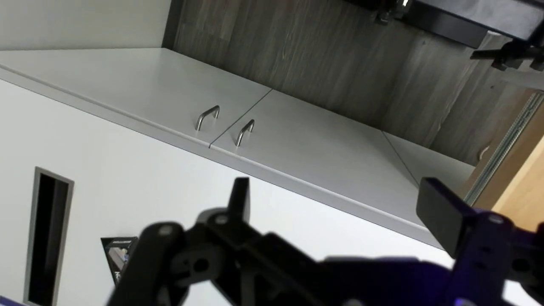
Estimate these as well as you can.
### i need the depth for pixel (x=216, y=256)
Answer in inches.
Estimated at 4.4 inches.

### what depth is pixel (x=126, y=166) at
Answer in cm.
Roughly 50.1 centimeters.

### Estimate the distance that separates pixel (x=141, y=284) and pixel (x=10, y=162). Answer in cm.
roughly 60.7 centimeters

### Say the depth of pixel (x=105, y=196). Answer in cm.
Pixel (x=105, y=196) sits about 52.7 centimeters away.

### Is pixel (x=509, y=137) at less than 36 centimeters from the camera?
No

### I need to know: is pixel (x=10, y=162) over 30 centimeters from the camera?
Yes

